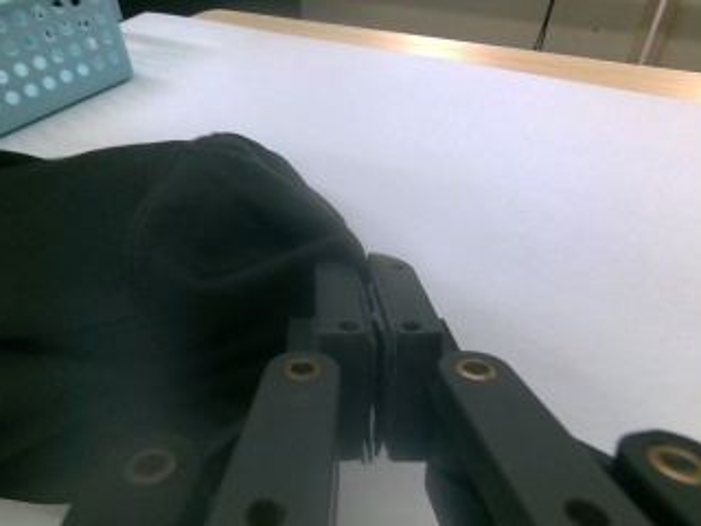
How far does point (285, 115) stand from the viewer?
33.3 cm

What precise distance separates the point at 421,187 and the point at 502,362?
195mm

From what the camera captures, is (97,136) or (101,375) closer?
(101,375)

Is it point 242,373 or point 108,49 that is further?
point 108,49

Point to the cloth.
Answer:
[75, 272]

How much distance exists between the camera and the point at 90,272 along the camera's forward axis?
0.149 meters

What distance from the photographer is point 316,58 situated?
40.7 centimetres

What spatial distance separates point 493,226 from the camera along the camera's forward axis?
232 mm

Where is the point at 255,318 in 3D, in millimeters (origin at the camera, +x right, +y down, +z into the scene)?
(-25, 15, 125)

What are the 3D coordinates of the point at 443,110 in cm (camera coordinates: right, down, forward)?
(6.1, -10.1, 32.2)

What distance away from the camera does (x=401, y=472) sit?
14.9 centimetres

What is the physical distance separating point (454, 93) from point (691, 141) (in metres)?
0.141

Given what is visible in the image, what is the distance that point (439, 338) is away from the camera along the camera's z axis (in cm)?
7.9

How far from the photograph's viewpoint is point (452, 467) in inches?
2.72

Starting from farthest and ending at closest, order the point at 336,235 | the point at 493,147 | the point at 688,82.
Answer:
the point at 688,82 > the point at 493,147 > the point at 336,235

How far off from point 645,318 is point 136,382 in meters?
0.181

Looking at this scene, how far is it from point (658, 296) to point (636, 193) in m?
0.071

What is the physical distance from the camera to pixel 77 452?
0.123m
